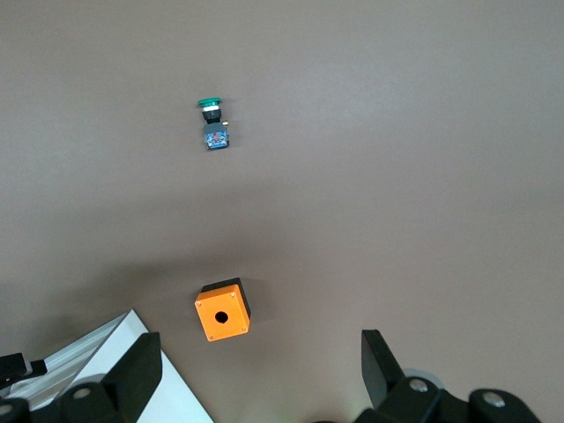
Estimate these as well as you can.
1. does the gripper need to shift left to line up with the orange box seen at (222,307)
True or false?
true
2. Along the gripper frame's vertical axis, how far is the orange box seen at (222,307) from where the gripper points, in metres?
0.146 down
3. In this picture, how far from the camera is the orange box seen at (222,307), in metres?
0.570
